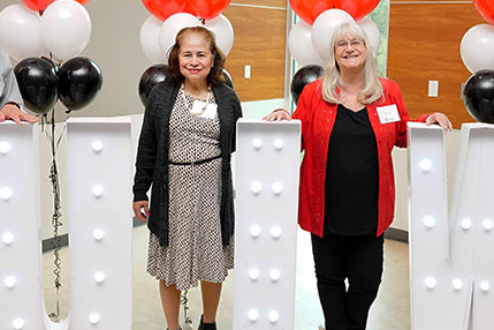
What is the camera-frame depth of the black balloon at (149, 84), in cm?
303.1
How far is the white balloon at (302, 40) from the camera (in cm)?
353.3
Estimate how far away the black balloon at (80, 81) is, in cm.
288.3
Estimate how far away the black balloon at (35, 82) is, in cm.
276.8
